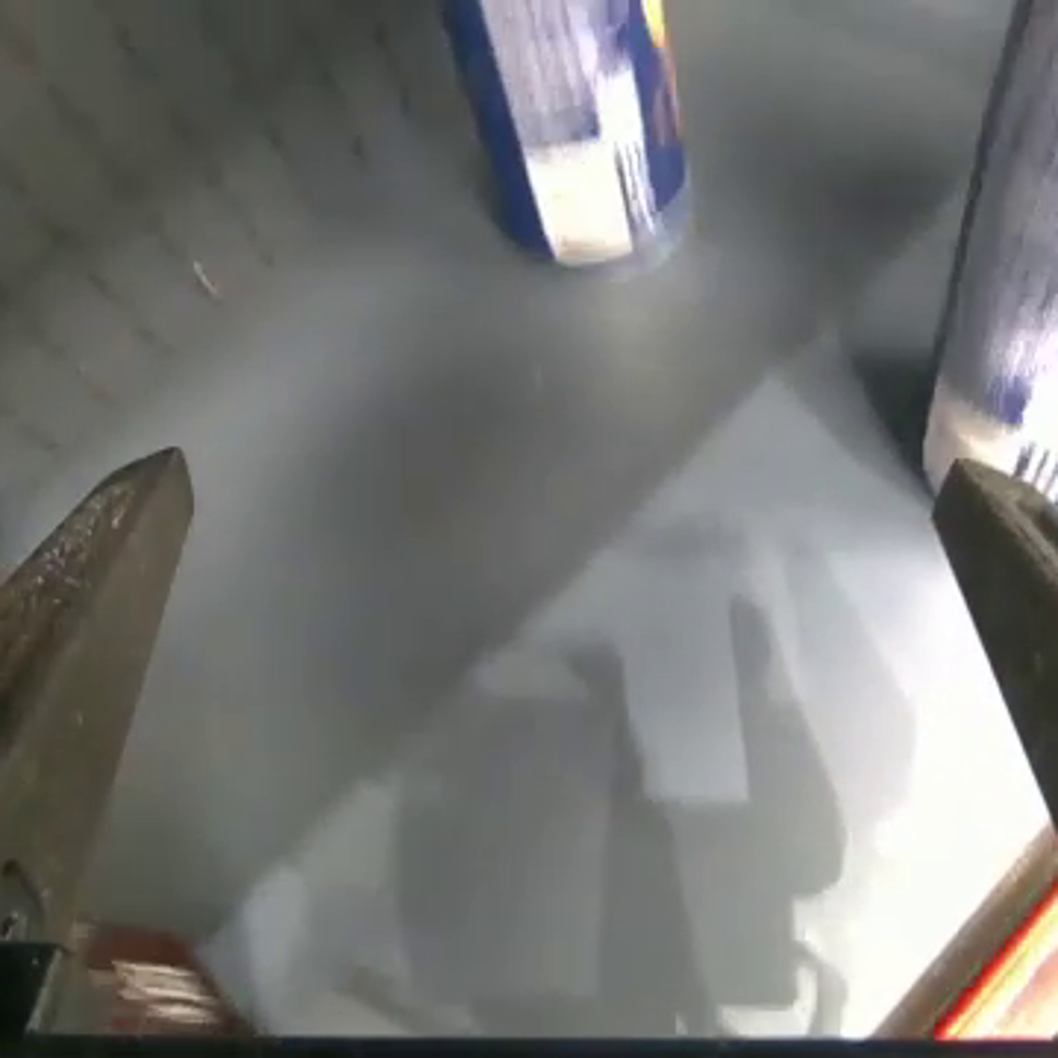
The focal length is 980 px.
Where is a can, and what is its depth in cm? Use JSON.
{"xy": [562, 60], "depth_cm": 24.0}
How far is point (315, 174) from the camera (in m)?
0.325
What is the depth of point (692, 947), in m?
0.211
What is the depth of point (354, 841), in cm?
23.9
